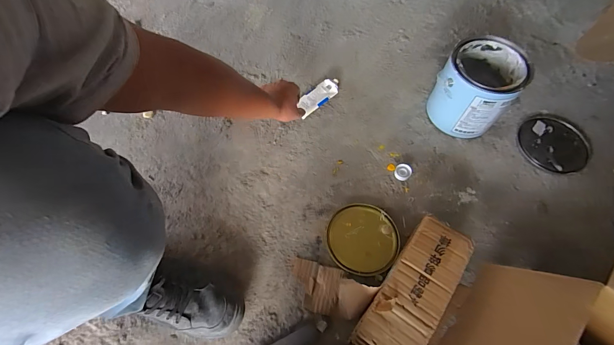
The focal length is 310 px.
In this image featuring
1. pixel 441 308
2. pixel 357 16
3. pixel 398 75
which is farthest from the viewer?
pixel 357 16

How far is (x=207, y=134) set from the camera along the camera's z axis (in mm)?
754

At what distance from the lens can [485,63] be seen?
2.301 feet

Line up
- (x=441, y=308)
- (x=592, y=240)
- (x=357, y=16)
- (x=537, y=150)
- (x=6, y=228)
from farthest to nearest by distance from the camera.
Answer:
(x=357, y=16) > (x=537, y=150) > (x=592, y=240) > (x=441, y=308) > (x=6, y=228)

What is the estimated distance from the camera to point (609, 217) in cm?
63.5

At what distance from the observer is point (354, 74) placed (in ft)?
2.684

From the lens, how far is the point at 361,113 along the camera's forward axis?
76.2cm

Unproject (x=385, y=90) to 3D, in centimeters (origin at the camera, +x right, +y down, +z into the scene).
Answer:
(20.2, -21.2, 79.7)

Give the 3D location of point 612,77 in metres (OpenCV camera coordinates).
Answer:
(0.780, -0.243, 0.791)

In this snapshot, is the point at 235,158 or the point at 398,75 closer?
the point at 235,158

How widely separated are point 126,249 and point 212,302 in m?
0.388

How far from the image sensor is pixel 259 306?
1.890 ft

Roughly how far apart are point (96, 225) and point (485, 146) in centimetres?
76.9

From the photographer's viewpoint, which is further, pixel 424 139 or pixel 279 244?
pixel 424 139

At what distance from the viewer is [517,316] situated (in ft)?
1.422

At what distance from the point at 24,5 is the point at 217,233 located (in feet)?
1.725

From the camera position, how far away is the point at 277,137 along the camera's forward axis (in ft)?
2.400

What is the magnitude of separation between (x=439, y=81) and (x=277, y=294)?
0.556m

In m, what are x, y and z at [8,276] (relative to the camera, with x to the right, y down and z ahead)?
(-0.132, 0.046, 0.137)

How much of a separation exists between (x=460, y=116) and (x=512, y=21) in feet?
1.561

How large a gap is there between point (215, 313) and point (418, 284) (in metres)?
0.337

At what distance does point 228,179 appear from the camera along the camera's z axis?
2.266 ft
